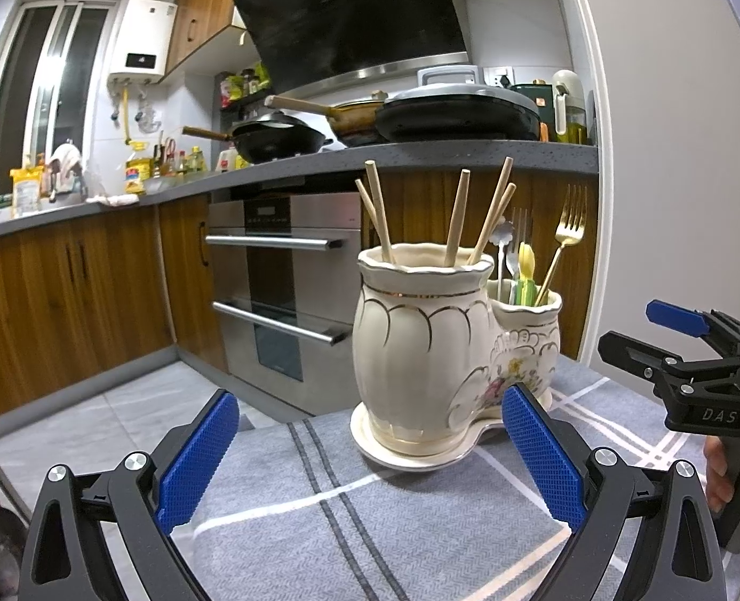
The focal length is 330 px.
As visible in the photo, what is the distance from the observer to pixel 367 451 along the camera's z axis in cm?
21.4

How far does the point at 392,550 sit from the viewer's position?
15.4 centimetres

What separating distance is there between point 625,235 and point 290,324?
760mm

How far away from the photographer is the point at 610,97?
26.7 cm

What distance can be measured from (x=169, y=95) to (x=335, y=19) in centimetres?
120.8

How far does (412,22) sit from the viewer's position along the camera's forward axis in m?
0.808

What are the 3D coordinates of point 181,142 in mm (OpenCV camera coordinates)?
(-1020, -854, 1416)

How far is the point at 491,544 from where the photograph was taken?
0.151 meters

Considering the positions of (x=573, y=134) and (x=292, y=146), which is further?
(x=292, y=146)

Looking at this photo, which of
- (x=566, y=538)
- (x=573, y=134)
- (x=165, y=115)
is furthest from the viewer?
(x=165, y=115)

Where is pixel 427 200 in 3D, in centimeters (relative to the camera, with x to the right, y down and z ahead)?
(10.2, -17.8, 56.0)

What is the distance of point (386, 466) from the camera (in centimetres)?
20.4

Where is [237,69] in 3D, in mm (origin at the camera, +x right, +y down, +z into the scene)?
(-744, -1295, 1396)

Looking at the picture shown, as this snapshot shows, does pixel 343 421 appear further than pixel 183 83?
No

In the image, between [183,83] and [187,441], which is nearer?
[187,441]

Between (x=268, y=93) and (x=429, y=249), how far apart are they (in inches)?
60.61

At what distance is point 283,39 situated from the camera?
1019 millimetres

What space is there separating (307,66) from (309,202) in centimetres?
87.6

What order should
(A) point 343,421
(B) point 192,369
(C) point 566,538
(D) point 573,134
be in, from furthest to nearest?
(B) point 192,369 → (D) point 573,134 → (A) point 343,421 → (C) point 566,538

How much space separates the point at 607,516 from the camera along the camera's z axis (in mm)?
42

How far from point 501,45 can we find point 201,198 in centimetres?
114.8

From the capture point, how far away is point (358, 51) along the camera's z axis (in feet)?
3.230

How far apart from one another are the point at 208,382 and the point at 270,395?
0.428 m
